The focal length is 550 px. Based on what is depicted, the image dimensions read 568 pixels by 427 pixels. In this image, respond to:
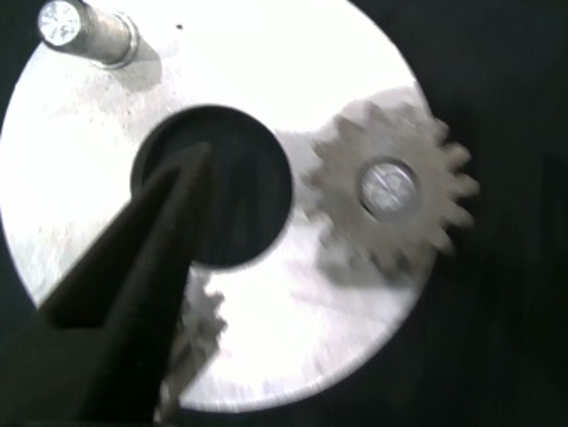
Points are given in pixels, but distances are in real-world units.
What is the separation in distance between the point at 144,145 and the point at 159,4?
0.043 meters

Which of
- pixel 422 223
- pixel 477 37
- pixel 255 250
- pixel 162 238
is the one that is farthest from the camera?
pixel 255 250

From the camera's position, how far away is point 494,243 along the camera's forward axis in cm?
16.2

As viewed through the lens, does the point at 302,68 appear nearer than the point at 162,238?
No

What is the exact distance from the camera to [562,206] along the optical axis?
0.156m

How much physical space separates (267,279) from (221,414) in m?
0.051

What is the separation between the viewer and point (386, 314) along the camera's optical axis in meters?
0.164

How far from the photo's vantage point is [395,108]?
15.4cm

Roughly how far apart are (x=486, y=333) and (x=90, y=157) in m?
0.135

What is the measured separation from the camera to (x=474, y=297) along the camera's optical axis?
166 millimetres

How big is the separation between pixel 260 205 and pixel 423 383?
0.077m

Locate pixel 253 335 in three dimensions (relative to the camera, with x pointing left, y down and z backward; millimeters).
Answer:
(9, 37, -173)

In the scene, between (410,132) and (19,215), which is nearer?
(410,132)

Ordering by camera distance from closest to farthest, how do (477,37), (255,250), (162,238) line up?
1. (162,238)
2. (477,37)
3. (255,250)

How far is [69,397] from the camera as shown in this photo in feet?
0.244

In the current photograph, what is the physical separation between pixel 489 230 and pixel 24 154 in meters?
0.147

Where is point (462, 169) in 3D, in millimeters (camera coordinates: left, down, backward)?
(-55, -13, -161)

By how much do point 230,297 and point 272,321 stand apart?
15mm

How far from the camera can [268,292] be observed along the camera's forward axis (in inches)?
6.71

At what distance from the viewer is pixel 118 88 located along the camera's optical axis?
0.173m

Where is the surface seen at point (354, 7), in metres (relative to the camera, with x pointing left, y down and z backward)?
(-0.021, -0.060, -0.155)

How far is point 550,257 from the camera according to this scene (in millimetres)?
159

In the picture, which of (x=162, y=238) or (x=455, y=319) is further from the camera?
(x=455, y=319)
